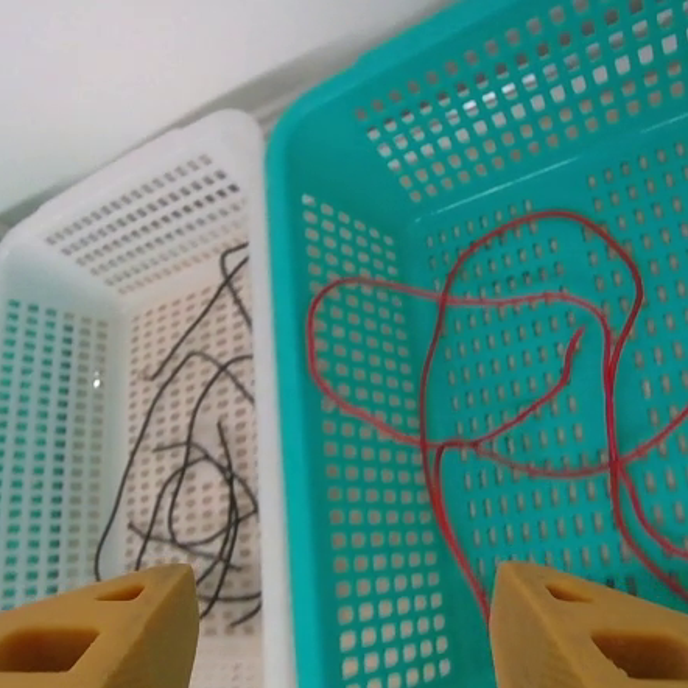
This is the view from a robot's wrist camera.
**Question:** Is the teal basket near <679, 123> leftwards compared to the claw?
A) No
B) Yes
**Answer:** A) No

**Question:** how far ahead along the gripper direction is the teal basket near <679, 123>
A) 28 centimeters
B) 50 centimeters
**Answer:** A) 28 centimeters

**Question:** From what the wrist cam shows, up or down to be dead-on the teal basket near <679, 123>?
A) up
B) down
**Answer:** A) up

